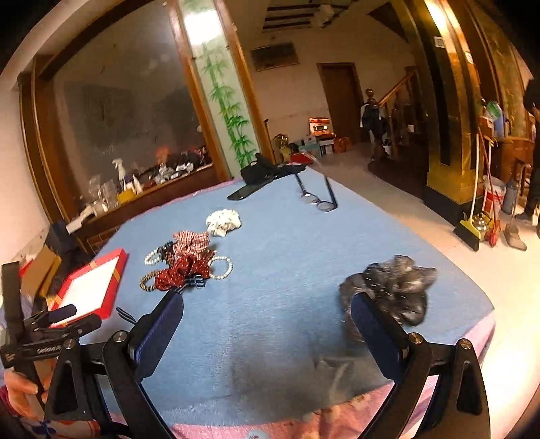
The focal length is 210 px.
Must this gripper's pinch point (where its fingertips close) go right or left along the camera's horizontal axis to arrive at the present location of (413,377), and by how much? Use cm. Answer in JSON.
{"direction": "right", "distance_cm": 4.7}

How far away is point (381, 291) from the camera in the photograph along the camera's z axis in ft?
0.580

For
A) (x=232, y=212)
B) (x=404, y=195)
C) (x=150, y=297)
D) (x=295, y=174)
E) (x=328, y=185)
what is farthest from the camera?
(x=404, y=195)

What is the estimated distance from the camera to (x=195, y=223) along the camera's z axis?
1.954 ft

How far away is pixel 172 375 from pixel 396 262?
0.295m

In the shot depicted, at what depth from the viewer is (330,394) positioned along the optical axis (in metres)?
0.147

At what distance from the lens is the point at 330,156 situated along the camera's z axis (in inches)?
150.17

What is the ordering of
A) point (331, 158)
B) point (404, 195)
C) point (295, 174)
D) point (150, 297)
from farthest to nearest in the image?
point (331, 158)
point (404, 195)
point (295, 174)
point (150, 297)

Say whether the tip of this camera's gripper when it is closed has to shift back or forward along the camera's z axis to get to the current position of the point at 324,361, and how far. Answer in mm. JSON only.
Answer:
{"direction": "forward", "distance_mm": 52}

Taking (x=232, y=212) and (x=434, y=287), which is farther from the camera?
(x=232, y=212)

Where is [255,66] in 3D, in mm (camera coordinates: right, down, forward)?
(-221, -3337, 3151)

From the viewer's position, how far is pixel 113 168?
3.387ft

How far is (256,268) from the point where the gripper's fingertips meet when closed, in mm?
222

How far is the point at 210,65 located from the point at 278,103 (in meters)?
3.333

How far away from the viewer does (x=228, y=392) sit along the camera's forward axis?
0.173 m

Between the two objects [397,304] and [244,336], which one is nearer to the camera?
[397,304]

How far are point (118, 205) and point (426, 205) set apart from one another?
2529mm

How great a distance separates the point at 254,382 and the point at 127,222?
976 mm

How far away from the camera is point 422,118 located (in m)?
2.042

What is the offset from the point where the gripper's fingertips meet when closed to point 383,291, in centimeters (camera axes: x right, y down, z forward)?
(11.4, 2.1, 4.7)

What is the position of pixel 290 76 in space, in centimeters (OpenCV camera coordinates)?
(48.3, -320.1, 332.7)

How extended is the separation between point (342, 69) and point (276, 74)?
4.922 feet

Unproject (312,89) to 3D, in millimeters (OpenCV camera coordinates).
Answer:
(959, -2995, 3505)

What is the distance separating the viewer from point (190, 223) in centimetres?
60.0

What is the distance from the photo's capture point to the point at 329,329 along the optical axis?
216mm

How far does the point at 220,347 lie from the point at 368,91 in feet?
10.396

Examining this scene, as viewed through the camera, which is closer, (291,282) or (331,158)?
(291,282)
